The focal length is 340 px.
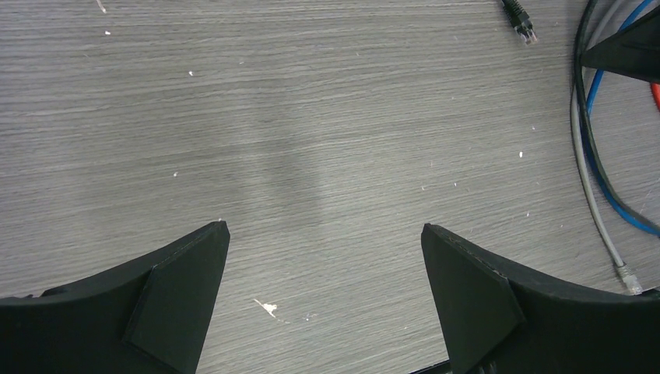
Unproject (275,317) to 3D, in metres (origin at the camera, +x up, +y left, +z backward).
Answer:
(-0.106, 0.044, -0.275)

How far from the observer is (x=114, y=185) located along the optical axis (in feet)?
0.761

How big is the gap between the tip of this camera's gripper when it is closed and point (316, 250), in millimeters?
134

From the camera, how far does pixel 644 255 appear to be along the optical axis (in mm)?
398

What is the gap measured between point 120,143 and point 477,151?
0.296 m

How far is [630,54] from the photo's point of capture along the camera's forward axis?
0.289 m

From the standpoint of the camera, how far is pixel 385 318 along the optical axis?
0.999 ft

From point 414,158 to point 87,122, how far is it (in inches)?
9.82

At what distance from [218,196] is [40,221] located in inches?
4.49

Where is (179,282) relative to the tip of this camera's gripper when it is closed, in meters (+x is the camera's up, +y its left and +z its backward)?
(-0.010, 0.042, 0.048)

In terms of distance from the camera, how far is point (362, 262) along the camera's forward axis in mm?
292

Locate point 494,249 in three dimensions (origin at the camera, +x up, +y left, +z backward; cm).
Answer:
(-6.1, -16.4, -33.2)

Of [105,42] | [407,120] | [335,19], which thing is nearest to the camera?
[105,42]

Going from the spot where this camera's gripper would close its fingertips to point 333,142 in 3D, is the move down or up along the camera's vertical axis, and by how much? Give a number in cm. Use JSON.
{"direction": "up", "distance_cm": 5.5}

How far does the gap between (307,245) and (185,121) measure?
0.434ft

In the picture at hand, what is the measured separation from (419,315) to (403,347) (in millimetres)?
33

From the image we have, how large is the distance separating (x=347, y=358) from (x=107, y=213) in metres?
0.226

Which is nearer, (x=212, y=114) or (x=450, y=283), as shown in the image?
(x=450, y=283)

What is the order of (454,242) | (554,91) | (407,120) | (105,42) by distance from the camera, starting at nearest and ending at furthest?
(454,242), (105,42), (407,120), (554,91)

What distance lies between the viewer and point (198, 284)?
0.116 meters

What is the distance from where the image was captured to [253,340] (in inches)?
10.67

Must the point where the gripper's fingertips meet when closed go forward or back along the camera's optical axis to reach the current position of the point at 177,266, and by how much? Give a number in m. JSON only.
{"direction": "back", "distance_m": 0.050}

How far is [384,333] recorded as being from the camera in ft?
1.002

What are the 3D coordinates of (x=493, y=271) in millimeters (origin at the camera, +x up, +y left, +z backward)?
(-22, -43, -88)

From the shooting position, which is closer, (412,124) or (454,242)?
(454,242)

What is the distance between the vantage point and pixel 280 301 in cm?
27.4

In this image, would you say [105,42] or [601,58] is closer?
[105,42]
